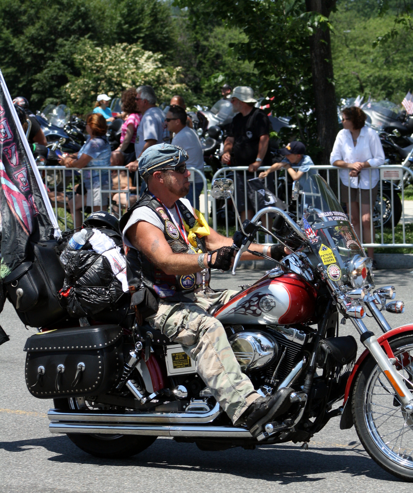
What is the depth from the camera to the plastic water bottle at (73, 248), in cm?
740.6
